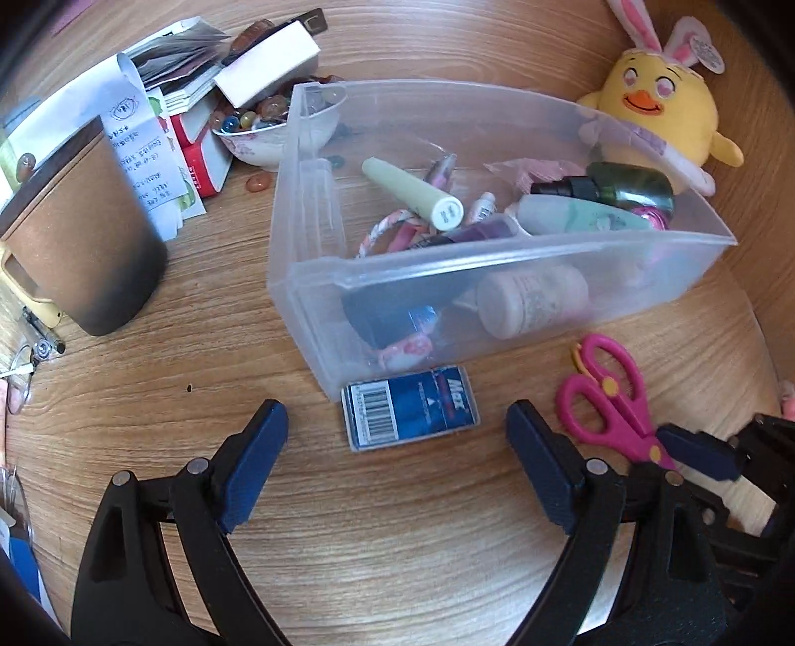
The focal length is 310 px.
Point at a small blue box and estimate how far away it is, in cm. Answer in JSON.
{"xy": [415, 407], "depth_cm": 11.4}
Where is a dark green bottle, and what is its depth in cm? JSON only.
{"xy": [625, 187], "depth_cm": 12.1}
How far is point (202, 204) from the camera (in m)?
0.18
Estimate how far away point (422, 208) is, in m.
0.12
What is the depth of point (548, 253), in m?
0.07
